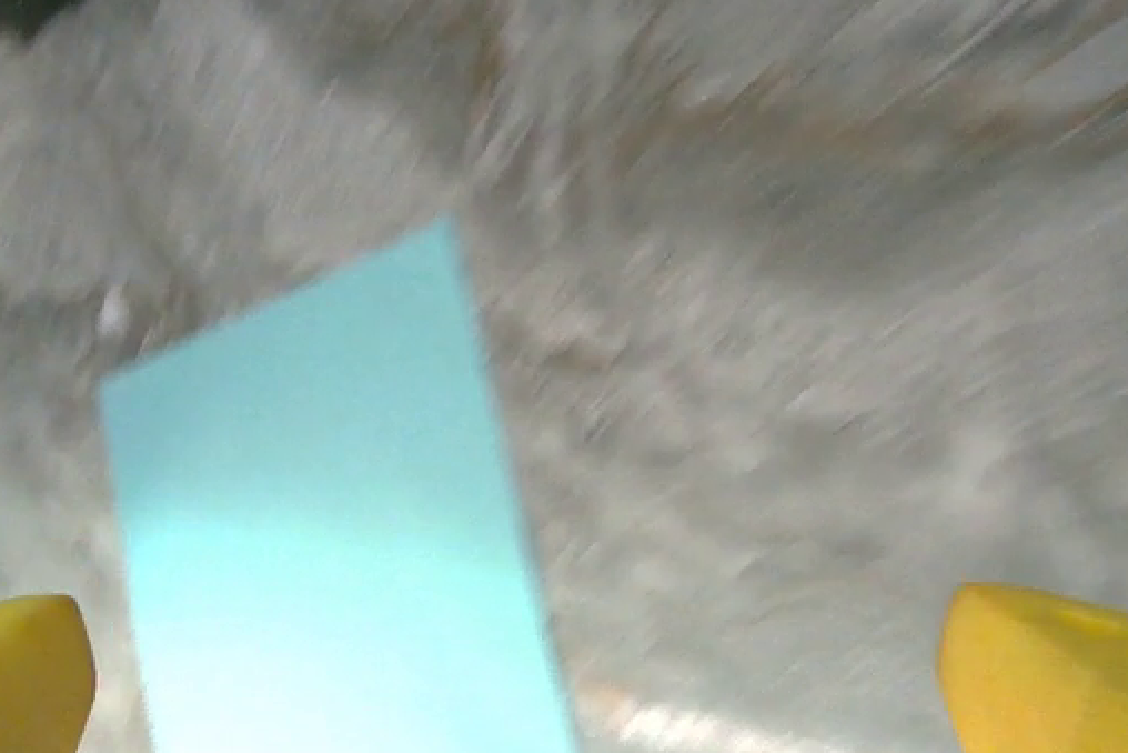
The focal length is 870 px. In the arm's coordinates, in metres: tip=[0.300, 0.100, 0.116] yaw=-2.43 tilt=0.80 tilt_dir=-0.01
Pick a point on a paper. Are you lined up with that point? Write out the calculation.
Paper: at (338, 571)
Spot straight below the gripper: (824, 493)
Offset right in the image ≈ -0.147 m
Offset up in the image ≈ -0.036 m
Image right, in the arm's axes = (cos(yaw), sin(yaw)) = (cos(-2.43), sin(-2.43)) = (-0.757, -0.653)
Image up, in the arm's axes = (-sin(yaw), cos(yaw)) = (0.653, -0.757)
Move = offset right * image right + offset up * image up = -0.147 * (-0.757, -0.653) + (-0.036) * (0.653, -0.757) = (0.088, 0.123) m
Goal = tip + move = (0.300, 0.100) + (0.088, 0.123) = (0.388, 0.223) m
Distance to move = sqrt(0.088^2 + 0.123^2) = 0.151 m
Lined up (within 0.02 m)? 0.151 >= 0.02, so no
